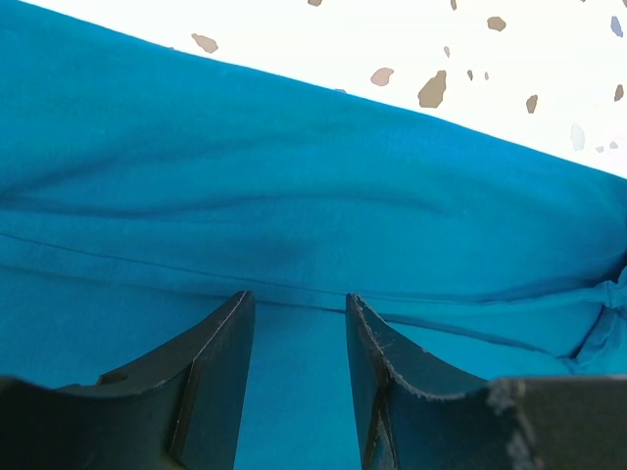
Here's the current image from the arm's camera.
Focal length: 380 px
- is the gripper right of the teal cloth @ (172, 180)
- yep
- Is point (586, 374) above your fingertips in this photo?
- nope
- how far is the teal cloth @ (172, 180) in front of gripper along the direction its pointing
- 0.045 m
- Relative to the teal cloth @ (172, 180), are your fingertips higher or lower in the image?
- lower
